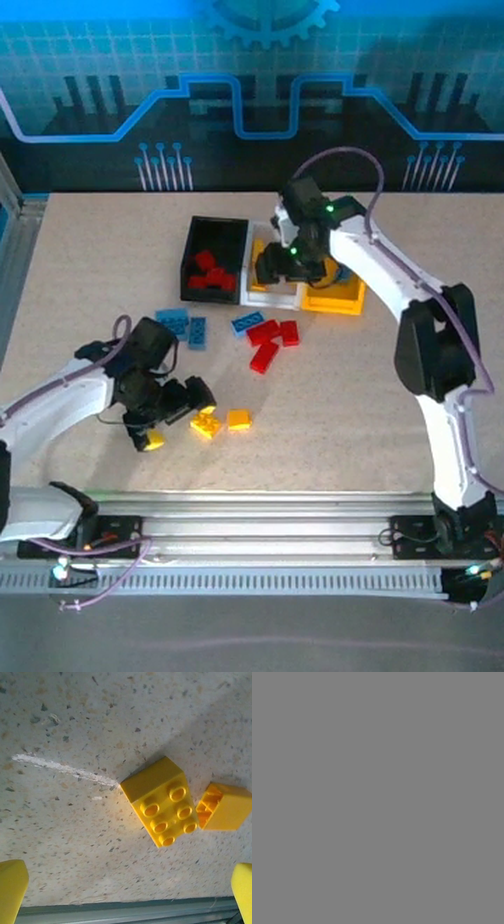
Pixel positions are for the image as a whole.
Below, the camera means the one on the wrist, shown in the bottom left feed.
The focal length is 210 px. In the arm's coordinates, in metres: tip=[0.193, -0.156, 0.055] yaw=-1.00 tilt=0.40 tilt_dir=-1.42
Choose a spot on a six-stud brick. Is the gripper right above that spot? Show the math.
Six-stud brick: pixel (160, 803)
Spot straight below the gripper: (102, 812)
Offset right in the picture: about 0.028 m
Offset up in the picture: about 0.014 m
Picture right, in the arm's axes = (cos(yaw), sin(yaw)) = (cos(-1.00), sin(-1.00)) = (0.540, -0.841)
Picture up, in the arm's axes = (-sin(yaw), cos(yaw)) = (0.841, 0.540)
Move = offset right * picture right + offset up * picture up = 0.028 * (0.540, -0.841) + 0.014 * (0.841, 0.540) = (0.027, -0.016) m
Target = tip + move = (0.193, -0.156) + (0.027, -0.016) = (0.220, -0.172) m
Distance to move = sqrt(0.027^2 + (-0.016)^2) = 0.031 m
Lined up (within 0.02 m)? 0.031 >= 0.02, so no
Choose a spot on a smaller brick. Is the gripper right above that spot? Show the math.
Smaller brick: pixel (226, 806)
Spot straight below the gripper: (102, 812)
Offset right in the picture: about 0.082 m
Offset up in the picture: about -0.006 m, after correcting for the viewing angle (in raw pixels, the point is above the landing spot)
Picture right, in the arm's axes = (cos(yaw), sin(yaw)) = (cos(-1.00), sin(-1.00)) = (0.540, -0.841)
Picture up, in the arm's axes = (-sin(yaw), cos(yaw)) = (0.841, 0.540)
Move = offset right * picture right + offset up * picture up = 0.082 * (0.540, -0.841) + (-0.006) * (0.841, 0.540) = (0.039, -0.072) m
Target = tip + move = (0.193, -0.156) + (0.039, -0.072) = (0.232, -0.228) m
Distance to move = sqrt(0.039^2 + (-0.072)^2) = 0.082 m
Lined up (within 0.02 m)? 0.082 >= 0.02, so no
